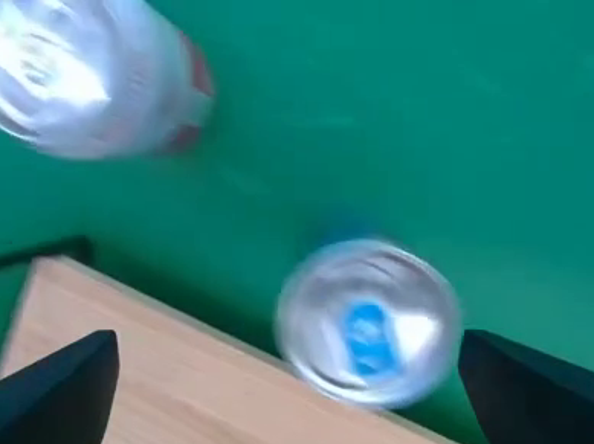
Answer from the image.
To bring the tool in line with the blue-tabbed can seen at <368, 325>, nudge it right.
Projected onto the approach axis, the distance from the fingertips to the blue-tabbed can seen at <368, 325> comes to 0.041 m.
